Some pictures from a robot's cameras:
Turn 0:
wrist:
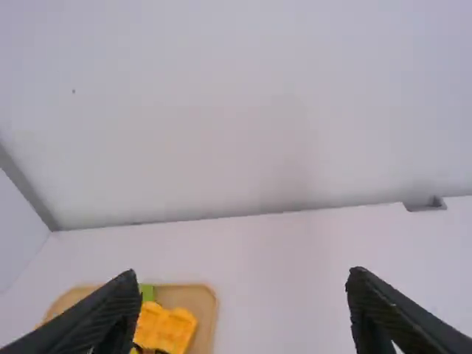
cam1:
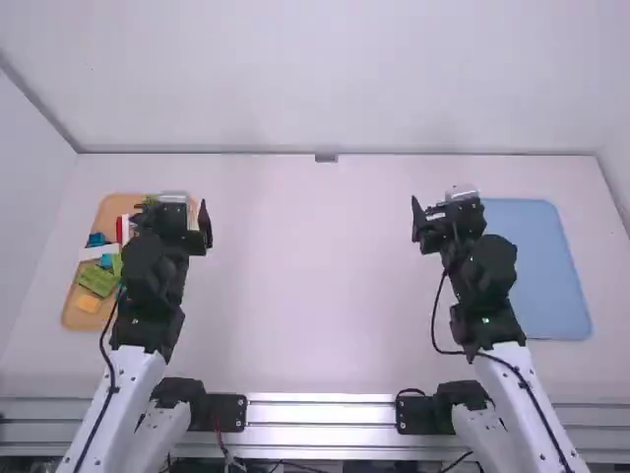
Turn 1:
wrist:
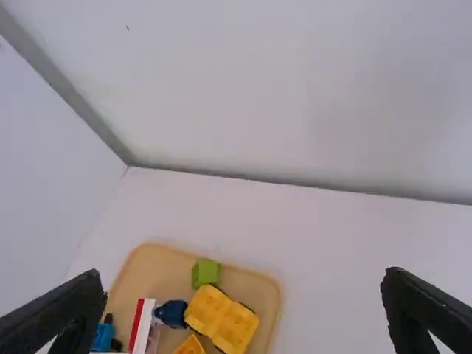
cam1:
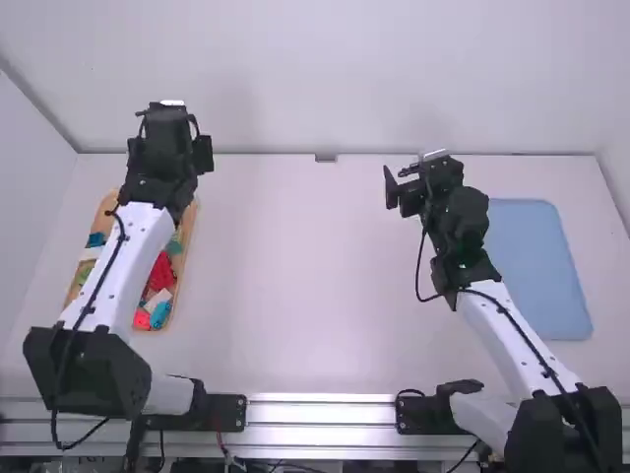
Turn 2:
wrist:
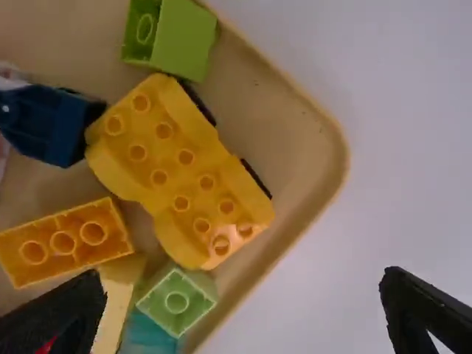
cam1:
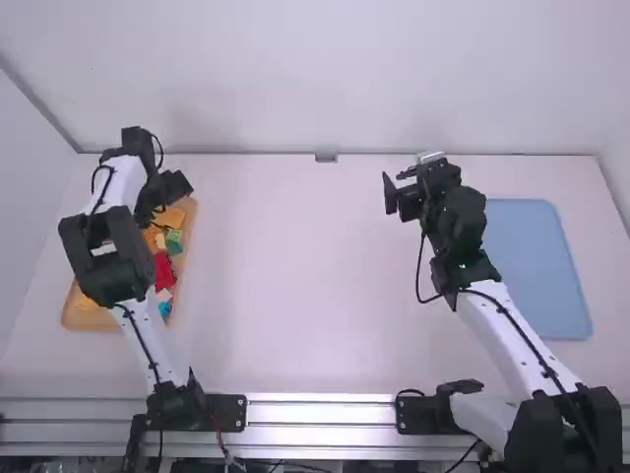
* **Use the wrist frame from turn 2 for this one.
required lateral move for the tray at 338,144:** right
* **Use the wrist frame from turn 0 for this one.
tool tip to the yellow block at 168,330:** 33.5 cm
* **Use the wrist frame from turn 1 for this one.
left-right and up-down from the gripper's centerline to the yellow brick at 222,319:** left 2.6 cm, down 25.2 cm
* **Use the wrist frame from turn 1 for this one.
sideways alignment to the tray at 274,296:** right 4.3 cm
